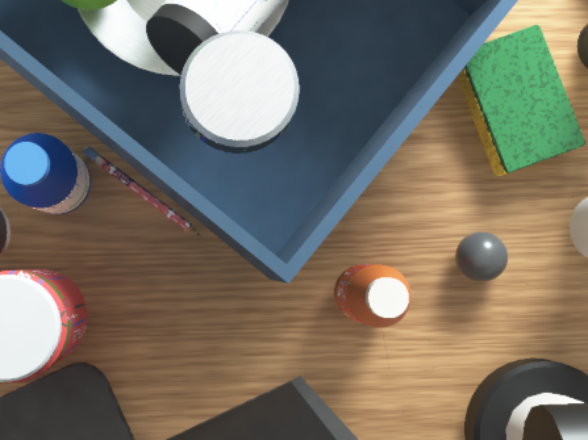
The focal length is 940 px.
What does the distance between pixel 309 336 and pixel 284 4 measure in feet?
0.936

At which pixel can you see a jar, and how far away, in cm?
(19, 323), 64.6 cm

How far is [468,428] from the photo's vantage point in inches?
31.91

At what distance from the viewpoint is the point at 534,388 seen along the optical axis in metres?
0.800

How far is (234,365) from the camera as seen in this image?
81.0 cm

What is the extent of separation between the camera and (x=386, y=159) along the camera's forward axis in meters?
0.659

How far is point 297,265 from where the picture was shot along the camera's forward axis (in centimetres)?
64.9

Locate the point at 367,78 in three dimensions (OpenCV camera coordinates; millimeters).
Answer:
(64, -124, 830)

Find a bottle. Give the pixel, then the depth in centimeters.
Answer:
(372, 294), 71.1 centimeters

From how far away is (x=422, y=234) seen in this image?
0.832 meters

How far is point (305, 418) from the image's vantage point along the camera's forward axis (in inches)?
22.62

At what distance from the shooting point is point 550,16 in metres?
0.852

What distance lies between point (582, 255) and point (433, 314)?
0.140 m

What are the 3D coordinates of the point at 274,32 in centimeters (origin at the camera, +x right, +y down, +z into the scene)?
(-1.7, -16.4, 82.4)
